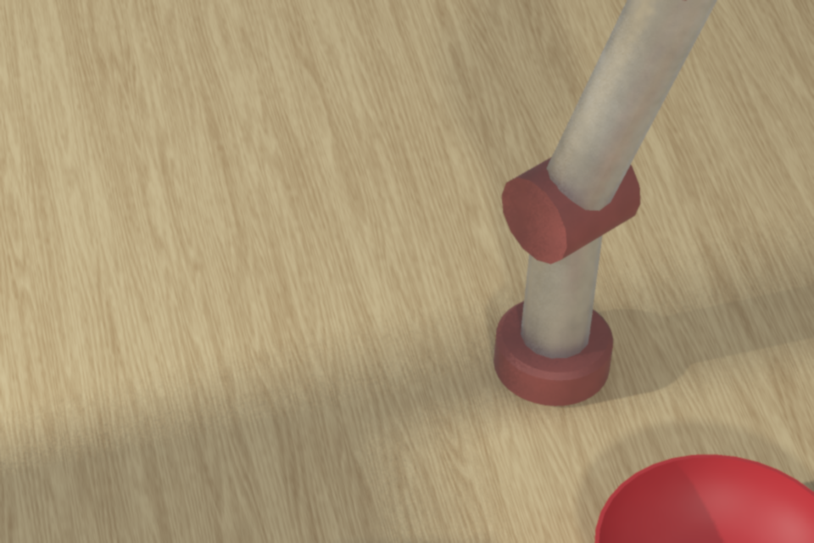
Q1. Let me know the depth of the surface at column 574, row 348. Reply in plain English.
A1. The estimated depth of the surface at column 574, row 348 from the camera is 1.78 m.

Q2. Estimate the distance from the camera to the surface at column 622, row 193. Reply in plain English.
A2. By my estimate, the surface at column 622, row 193 is 1.69 m from the camera.

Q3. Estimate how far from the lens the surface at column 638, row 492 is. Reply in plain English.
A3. The surface at column 638, row 492 appears at a camera distance of 1.69 m.

